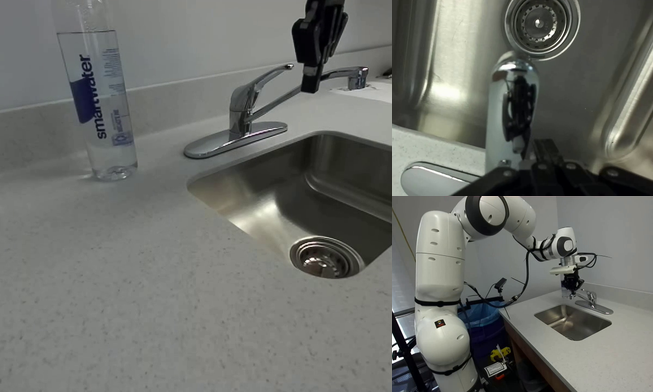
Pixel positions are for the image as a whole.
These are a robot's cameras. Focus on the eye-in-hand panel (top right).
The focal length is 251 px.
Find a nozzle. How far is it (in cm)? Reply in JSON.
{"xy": [498, 109], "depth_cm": 13.4}
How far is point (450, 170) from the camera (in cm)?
31.8
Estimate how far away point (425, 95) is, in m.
0.435
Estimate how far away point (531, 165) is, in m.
0.136
